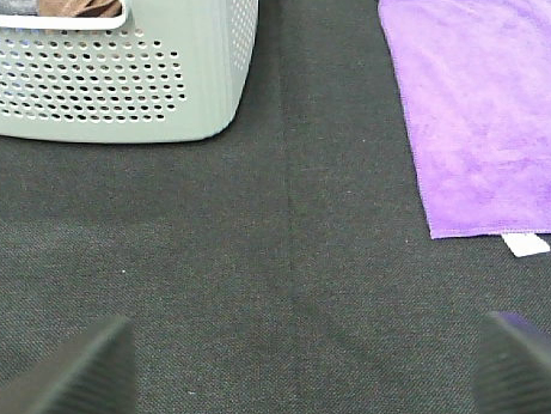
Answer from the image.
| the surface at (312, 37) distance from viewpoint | 62cm |
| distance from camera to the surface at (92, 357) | 10cm |
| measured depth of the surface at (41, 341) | 41cm |
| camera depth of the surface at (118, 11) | 43cm |
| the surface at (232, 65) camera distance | 50cm |
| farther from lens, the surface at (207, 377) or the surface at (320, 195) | the surface at (320, 195) |
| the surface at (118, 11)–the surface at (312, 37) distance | 25cm |
